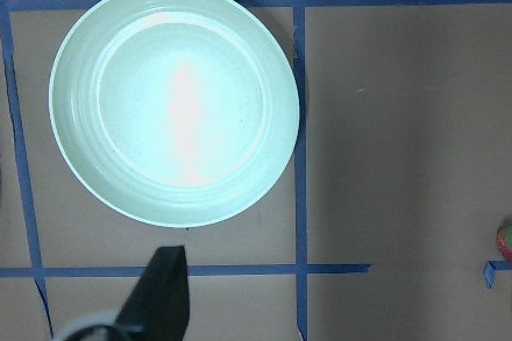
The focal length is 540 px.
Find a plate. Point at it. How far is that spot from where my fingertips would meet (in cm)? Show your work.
Where the fingertips would meet: at (349, 258), depth ≈ 15.9 cm
Plate: at (173, 98), depth ≈ 44.8 cm
Ahead = object depth - fingertip depth = 44.8 - 15.9 = 28.9 cm
Right of the fingertips ≈ -12.4 cm
Down from the fingertips ≈ -6.1 cm
Straight-line distance = √(ahead² + right² + down²) = √(28.9² + (-12.4)² + (-6.1)²) = 32.0 cm
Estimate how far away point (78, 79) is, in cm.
43.5
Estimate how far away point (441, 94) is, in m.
0.46
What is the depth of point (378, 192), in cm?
47.5
